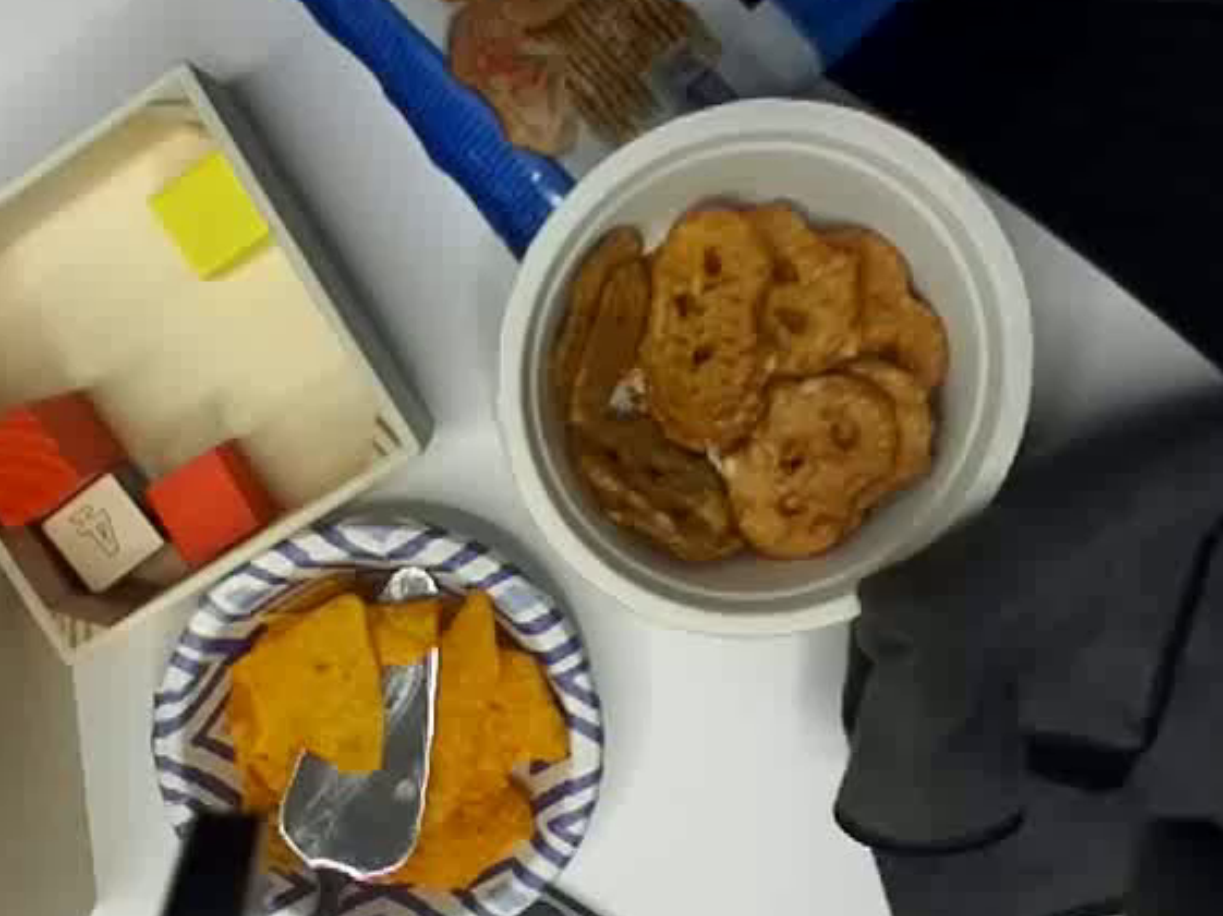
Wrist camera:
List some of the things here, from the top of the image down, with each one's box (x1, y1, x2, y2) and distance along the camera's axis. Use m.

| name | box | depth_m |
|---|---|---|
| white bowl | [495, 100, 1033, 635] | 0.467 |
| brown cookie | [752, 203, 859, 377] | 0.487 |
| brown cookie | [643, 207, 772, 449] | 0.495 |
| brown cookie | [824, 225, 950, 393] | 0.489 |
| brown cookie | [567, 257, 743, 561] | 0.506 |
| brown cookie | [844, 360, 935, 510] | 0.483 |
| brown cookie | [715, 373, 896, 558] | 0.494 |
| red wooden block | [146, 441, 277, 567] | 0.517 |
| orange tortilla chip | [231, 591, 384, 774] | 0.534 |
| orange tortilla chip | [371, 600, 440, 667] | 0.519 |
| orange tortilla chip | [497, 650, 569, 766] | 0.526 |

